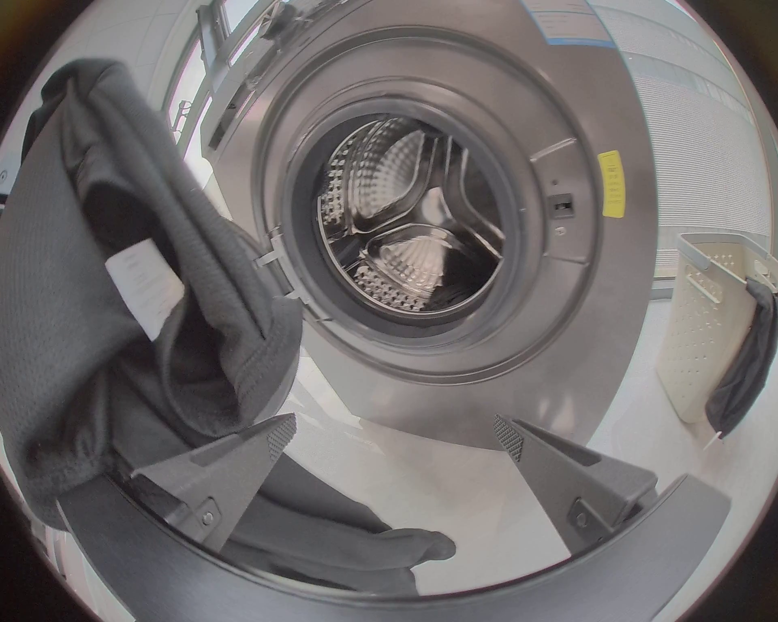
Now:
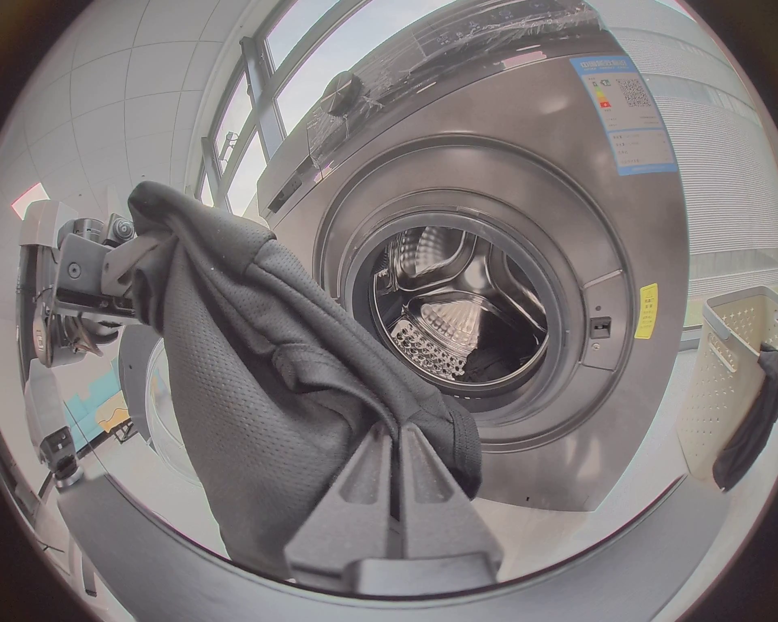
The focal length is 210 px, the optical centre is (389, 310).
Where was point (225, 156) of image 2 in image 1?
[178, 126]
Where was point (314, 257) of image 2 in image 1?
[252, 185]
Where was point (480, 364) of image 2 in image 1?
[442, 297]
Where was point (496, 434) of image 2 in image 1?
[462, 361]
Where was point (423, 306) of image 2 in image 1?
[382, 249]
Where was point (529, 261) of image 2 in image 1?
[466, 133]
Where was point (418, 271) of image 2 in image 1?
[374, 210]
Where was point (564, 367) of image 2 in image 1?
[526, 261]
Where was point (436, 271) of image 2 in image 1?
[392, 207]
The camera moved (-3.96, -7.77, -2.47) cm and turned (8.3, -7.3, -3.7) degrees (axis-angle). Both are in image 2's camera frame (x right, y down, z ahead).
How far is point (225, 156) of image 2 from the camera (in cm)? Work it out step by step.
Match in image 1: (178, 126)
Lens distortion: too large to triangulate
Depth ≈ 156.2 cm
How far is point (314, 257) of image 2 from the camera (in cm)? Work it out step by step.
Match in image 1: (252, 185)
Lens distortion: too large to triangulate
Depth ≈ 34.1 cm
